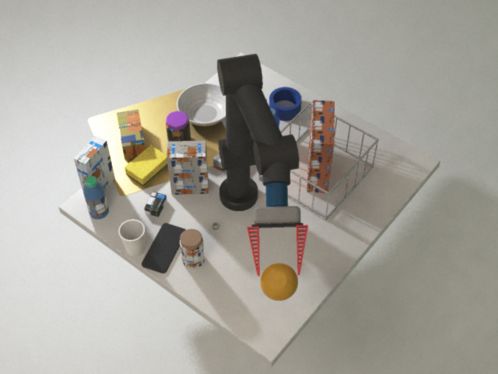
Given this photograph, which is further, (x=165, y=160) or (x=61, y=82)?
(x=61, y=82)

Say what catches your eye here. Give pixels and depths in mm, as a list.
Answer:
- box (95, 163): 2088 mm
- bowl (278, 281): 1704 mm

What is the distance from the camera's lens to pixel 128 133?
2237mm

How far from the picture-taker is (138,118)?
227.5 cm

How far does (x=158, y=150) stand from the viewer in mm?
2250

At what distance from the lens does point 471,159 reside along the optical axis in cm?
317.1

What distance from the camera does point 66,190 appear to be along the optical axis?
3.07 meters

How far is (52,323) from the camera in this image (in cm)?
271.0

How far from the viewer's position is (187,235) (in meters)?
1.98

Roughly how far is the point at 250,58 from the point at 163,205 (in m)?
0.59

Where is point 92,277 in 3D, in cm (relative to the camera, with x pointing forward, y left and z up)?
(282.5, 57.5, -33.2)

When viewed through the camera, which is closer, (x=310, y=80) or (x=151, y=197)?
(x=151, y=197)

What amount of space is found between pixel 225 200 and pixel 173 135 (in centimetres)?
26.2

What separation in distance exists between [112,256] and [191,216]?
83.4 cm

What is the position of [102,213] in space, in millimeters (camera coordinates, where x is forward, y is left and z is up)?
(2128, 405, -74)

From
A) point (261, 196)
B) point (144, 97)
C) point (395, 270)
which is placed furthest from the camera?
point (144, 97)

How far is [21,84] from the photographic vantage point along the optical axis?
3.44m

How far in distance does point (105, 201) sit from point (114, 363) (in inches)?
29.82
